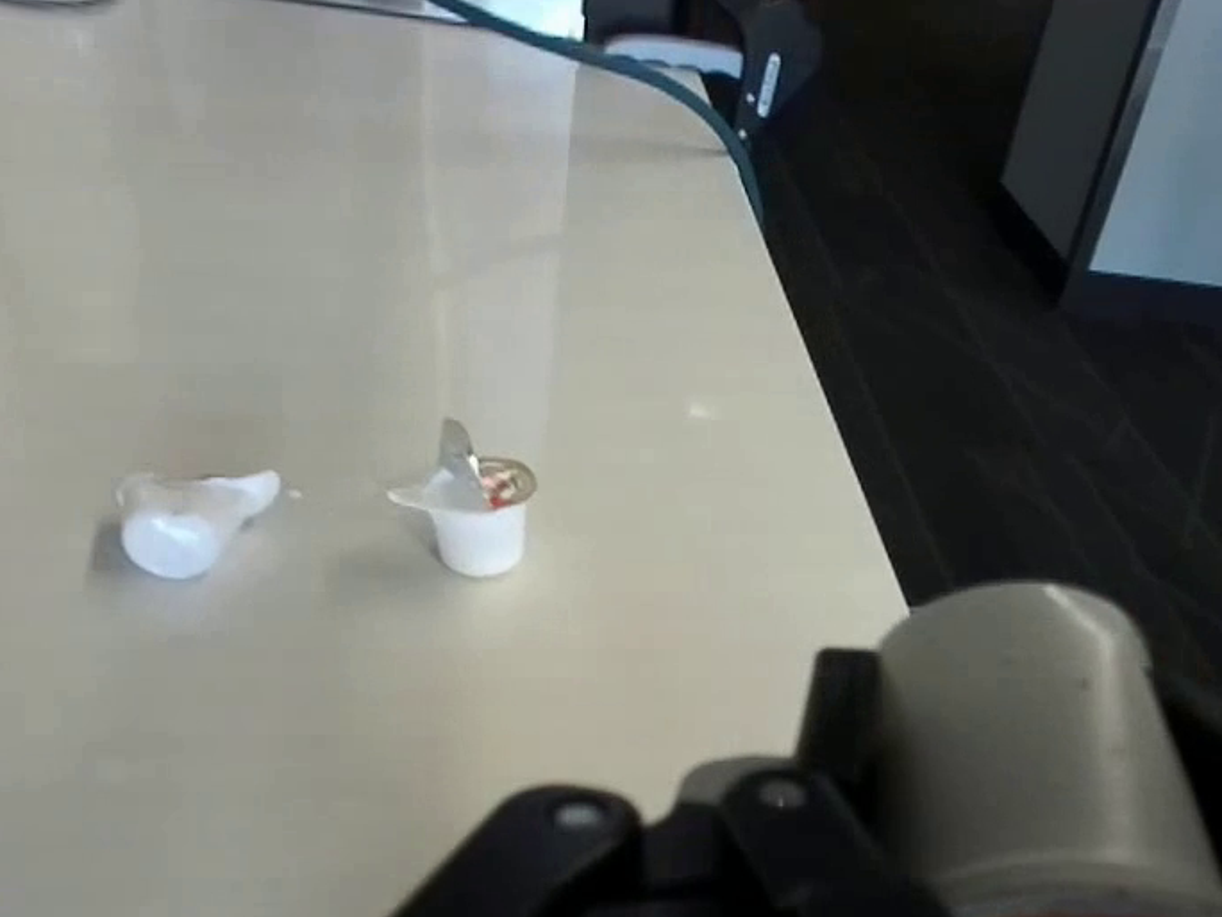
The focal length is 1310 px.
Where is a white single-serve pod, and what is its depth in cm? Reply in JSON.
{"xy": [179, 519], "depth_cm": 39.3}
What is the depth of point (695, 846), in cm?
12.1
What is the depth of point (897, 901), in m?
0.101
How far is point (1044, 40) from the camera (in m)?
2.904
